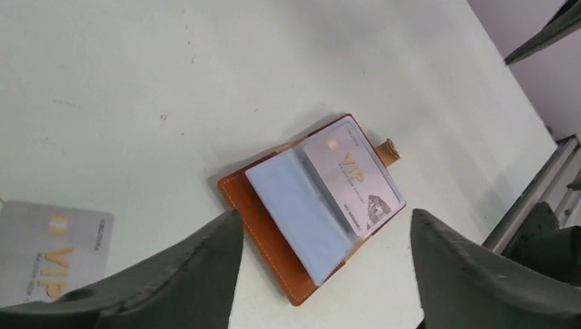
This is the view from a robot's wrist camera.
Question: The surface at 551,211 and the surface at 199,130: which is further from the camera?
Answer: The surface at 551,211

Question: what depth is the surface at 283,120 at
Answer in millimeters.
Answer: 340 mm

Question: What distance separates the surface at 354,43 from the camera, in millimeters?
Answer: 424 mm

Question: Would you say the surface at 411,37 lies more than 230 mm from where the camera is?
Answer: Yes

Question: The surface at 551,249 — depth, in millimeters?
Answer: 381 mm

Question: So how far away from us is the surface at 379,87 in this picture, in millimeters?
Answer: 417 mm

